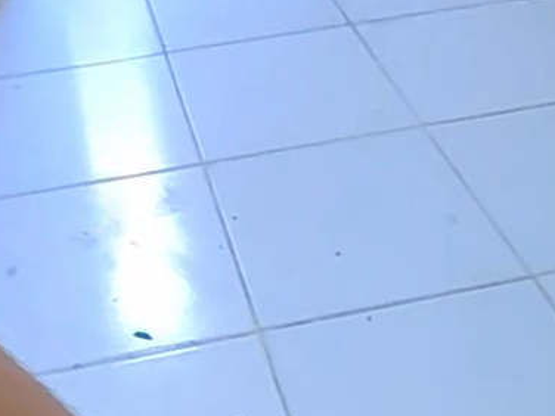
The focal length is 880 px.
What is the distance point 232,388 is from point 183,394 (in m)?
0.047

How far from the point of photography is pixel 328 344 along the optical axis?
883 millimetres

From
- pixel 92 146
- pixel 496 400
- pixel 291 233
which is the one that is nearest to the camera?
pixel 496 400

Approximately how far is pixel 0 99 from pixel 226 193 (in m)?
0.411

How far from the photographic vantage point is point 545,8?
143.8 cm

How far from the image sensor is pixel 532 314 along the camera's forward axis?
896 millimetres

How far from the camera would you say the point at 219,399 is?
2.749 ft

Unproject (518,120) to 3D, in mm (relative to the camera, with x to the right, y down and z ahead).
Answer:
(324, -118, 1204)

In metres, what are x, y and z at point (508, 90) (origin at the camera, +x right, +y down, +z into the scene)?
(0.371, -0.189, 1.440)

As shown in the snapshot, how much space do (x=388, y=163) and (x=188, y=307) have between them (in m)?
0.351

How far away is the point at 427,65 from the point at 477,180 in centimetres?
37.1

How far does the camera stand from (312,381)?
85.1cm

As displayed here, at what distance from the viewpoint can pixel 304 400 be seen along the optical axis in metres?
0.833

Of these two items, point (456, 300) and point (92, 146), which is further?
point (92, 146)

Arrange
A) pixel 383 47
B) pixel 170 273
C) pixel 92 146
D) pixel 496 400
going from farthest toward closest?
1. pixel 383 47
2. pixel 92 146
3. pixel 170 273
4. pixel 496 400

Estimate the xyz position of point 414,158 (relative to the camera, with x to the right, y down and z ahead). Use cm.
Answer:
(17.5, -6.4, 114.3)

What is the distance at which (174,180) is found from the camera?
1109mm

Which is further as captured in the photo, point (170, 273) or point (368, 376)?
point (170, 273)

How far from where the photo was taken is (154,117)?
1.257m

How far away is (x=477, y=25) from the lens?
1455 mm

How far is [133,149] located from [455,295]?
20.75 inches

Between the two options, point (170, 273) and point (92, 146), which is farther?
point (92, 146)

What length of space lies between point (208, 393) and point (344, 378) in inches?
5.20
